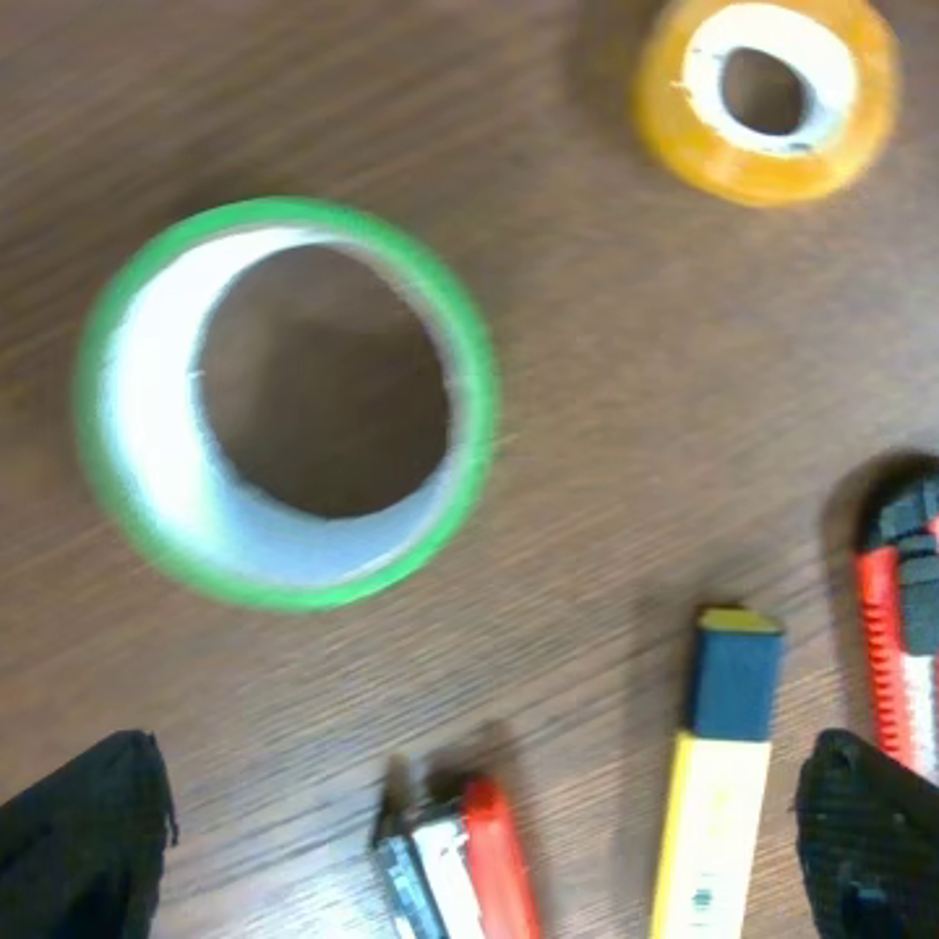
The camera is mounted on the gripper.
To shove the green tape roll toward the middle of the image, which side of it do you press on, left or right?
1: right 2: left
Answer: 2
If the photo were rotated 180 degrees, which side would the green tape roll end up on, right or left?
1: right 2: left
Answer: 1
